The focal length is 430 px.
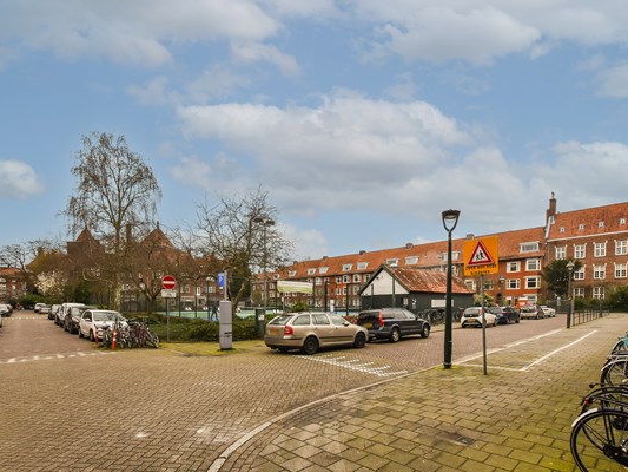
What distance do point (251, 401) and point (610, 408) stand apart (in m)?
5.59

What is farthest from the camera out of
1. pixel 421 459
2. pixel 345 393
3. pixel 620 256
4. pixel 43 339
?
pixel 620 256

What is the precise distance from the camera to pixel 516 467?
15.2ft

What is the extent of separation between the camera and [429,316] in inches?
1162

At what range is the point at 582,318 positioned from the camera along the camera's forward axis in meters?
37.6

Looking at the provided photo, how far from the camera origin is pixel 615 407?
4196 millimetres

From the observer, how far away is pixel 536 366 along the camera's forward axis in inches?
434

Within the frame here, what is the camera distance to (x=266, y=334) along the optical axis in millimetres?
15132

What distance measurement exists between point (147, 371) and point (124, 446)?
6.19 metres

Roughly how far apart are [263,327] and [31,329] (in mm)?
18197

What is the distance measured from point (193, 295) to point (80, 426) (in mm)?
25319

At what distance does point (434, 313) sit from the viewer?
100 feet

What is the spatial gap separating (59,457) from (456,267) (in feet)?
232

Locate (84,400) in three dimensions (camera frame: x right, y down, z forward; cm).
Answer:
(-429, 307, 802)

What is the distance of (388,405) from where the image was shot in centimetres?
719

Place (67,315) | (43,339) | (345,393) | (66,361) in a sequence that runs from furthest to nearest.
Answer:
(67,315)
(43,339)
(66,361)
(345,393)

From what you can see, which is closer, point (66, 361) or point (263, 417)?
point (263, 417)

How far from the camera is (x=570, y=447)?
4.66 meters

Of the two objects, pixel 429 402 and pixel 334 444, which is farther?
pixel 429 402

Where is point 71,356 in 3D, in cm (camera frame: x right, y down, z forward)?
(-821, 409, 1450)

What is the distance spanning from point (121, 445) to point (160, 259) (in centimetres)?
2415

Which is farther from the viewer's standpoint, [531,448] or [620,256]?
[620,256]

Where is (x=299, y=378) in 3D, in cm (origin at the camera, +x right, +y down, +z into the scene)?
(-34, 334, 1014)
